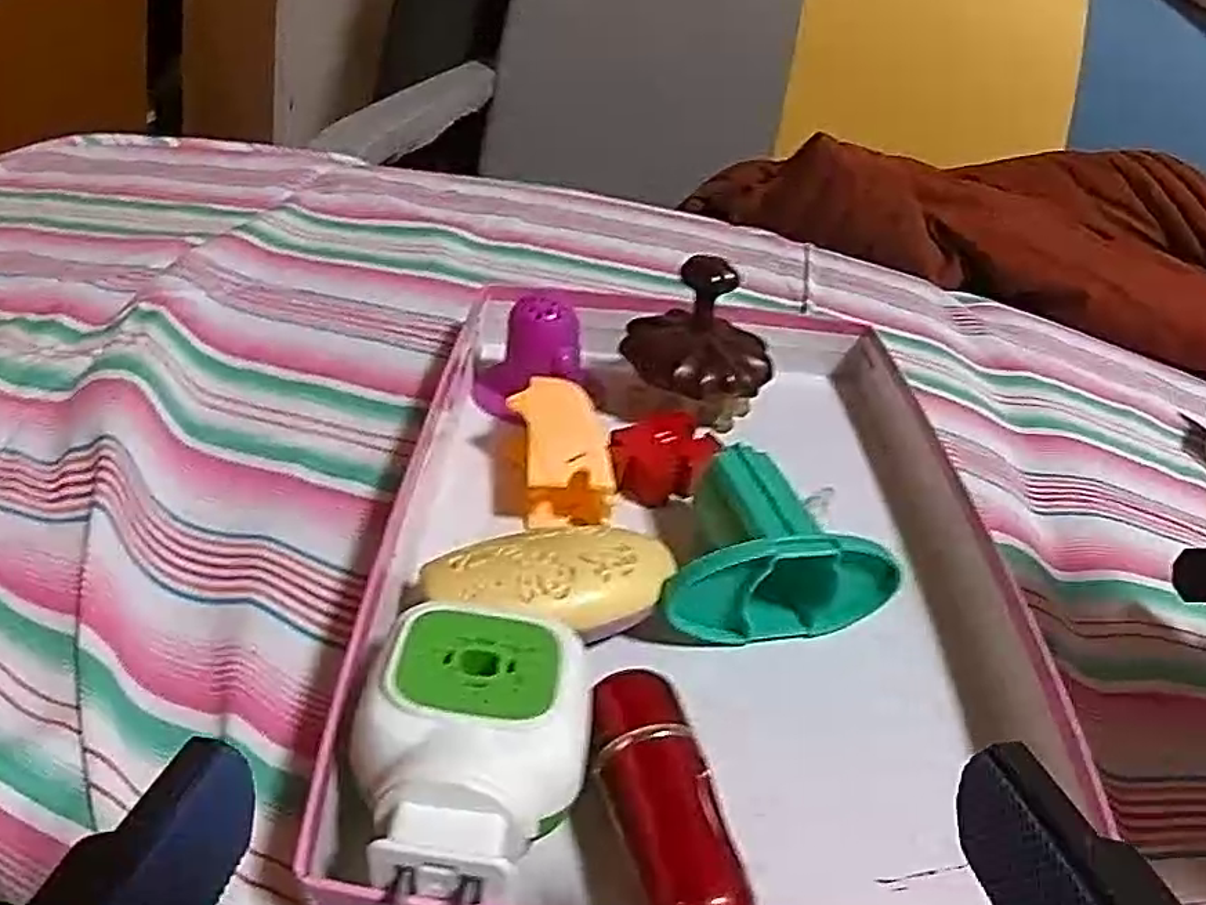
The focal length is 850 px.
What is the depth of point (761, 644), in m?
0.257
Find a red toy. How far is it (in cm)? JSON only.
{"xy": [661, 453], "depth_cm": 30.8}
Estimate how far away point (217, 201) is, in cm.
52.5
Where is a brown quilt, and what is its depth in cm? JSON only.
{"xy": [1129, 248], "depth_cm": 56.3}
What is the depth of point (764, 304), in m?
0.467
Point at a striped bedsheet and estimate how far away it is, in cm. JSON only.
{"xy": [123, 384], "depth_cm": 30.1}
